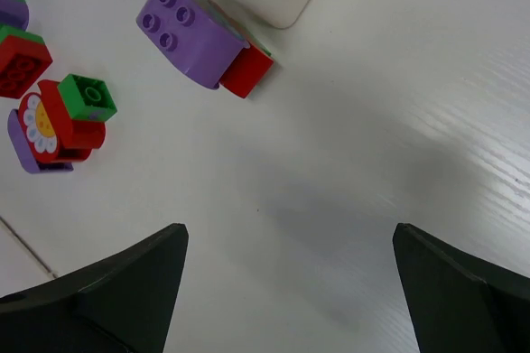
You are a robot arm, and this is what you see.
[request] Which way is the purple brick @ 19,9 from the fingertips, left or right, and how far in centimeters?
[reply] left: 25.4
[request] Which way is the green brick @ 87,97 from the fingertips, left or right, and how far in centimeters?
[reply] left: 16.5
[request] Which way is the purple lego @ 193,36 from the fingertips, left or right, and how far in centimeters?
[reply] left: 4.8
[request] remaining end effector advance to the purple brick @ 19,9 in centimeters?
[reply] 26.2
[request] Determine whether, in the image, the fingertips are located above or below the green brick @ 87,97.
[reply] below
